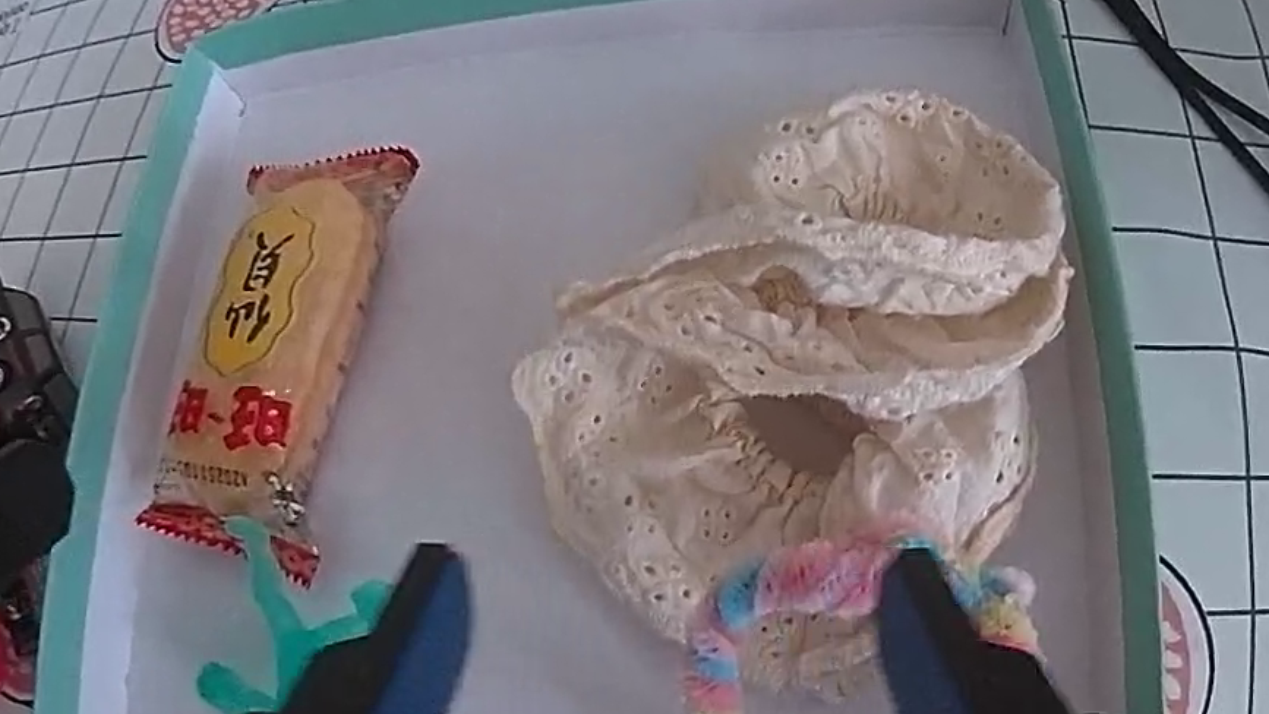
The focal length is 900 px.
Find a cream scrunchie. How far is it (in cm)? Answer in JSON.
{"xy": [807, 367], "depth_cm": 14.9}
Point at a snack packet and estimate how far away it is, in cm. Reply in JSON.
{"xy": [294, 281], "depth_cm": 18.6}
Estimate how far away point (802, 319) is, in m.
0.154
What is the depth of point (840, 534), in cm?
15.1
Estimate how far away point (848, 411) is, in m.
0.162
